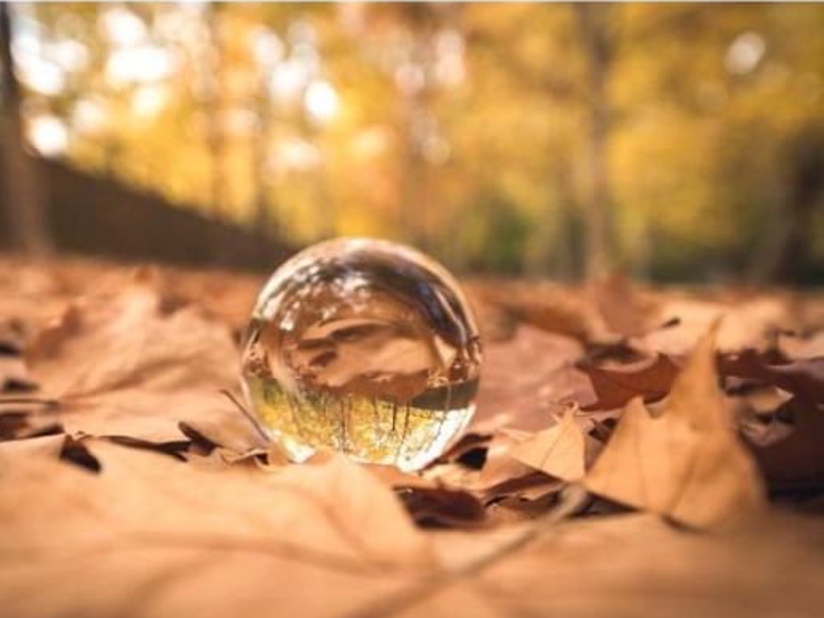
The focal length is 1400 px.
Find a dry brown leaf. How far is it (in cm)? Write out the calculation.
Pixel: (141, 369)
Opposite edges: (29, 342), (261, 438)
Size in the image = sqrt((261 - 29)^2 + (438 - 342)^2) = 251 px
True size ≈ 9.7 cm
Distance from the camera = focal length * true size / size in the image = 1400 * 9.7 / 251 = 54.1 cm
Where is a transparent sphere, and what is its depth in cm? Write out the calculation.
Pixel: (363, 353)
Opposite edges: (248, 328), (475, 382)
Size in the image = sqrt((475 - 248)^2 + (382 - 328)^2) = 233 px
True size ≈ 7.9 cm
Distance from the camera = focal length * true size / size in the image = 1400 * 7.9 / 233 = 47.5 cm
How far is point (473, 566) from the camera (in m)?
0.355
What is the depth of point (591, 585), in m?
0.350
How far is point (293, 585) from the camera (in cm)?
35.0
